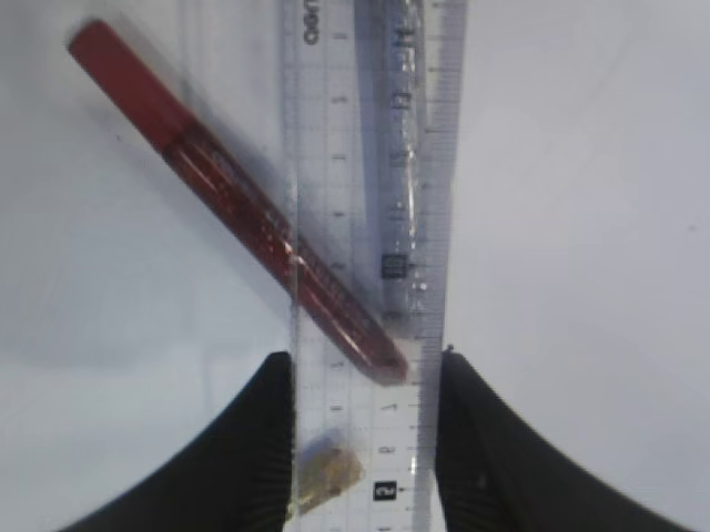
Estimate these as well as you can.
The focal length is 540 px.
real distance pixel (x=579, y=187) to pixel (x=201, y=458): 139 mm.
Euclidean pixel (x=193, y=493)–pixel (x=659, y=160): 165 mm.
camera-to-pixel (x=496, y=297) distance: 177 mm.
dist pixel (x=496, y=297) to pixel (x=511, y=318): 10 mm.
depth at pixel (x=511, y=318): 180 mm.
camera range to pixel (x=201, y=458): 78 mm.
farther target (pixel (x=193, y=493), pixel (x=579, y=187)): Pixel (x=579, y=187).
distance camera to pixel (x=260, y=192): 153 mm.
